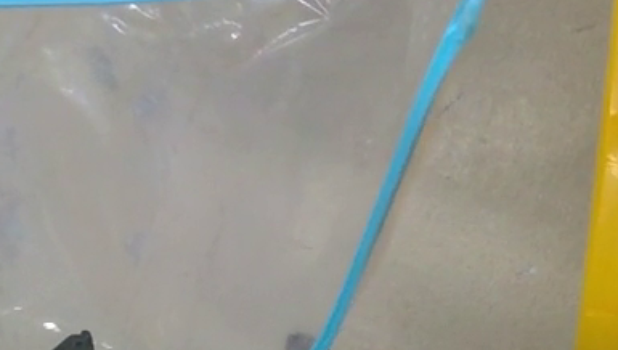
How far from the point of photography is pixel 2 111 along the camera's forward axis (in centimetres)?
39.7

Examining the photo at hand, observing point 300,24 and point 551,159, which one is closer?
point 551,159

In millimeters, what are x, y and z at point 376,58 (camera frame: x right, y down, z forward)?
(24, -43, 271)

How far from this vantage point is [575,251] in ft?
0.756

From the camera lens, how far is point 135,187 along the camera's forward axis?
13.14 inches

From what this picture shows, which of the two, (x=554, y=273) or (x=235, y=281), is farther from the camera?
(x=235, y=281)

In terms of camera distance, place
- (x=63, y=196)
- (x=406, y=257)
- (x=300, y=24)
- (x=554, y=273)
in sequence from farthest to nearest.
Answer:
1. (x=63, y=196)
2. (x=300, y=24)
3. (x=406, y=257)
4. (x=554, y=273)

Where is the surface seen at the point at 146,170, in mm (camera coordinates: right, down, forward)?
(-78, -2, 329)

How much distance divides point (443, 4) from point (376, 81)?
3.5cm

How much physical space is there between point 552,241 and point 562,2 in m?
0.075

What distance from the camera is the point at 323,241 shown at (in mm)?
283

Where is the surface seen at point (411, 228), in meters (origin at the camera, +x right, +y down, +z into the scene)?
(0.036, 0.020, 0.261)

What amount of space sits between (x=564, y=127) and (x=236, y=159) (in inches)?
5.15

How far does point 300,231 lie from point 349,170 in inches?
1.29

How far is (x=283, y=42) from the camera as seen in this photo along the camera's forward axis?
28.8 cm

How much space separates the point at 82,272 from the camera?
1.163 ft

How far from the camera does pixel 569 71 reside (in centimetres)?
23.4

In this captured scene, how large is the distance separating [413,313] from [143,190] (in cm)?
14.4

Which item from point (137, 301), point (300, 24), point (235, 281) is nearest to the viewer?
point (300, 24)

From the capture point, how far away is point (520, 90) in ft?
0.793

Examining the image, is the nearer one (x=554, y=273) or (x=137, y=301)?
(x=554, y=273)

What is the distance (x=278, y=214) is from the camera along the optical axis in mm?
293
